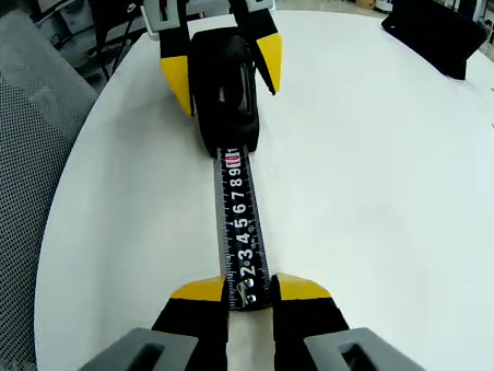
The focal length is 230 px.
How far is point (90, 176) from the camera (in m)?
0.182
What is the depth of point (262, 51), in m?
0.159
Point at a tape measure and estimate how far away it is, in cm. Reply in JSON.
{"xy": [246, 266], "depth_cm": 11.9}
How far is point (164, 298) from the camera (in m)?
0.119
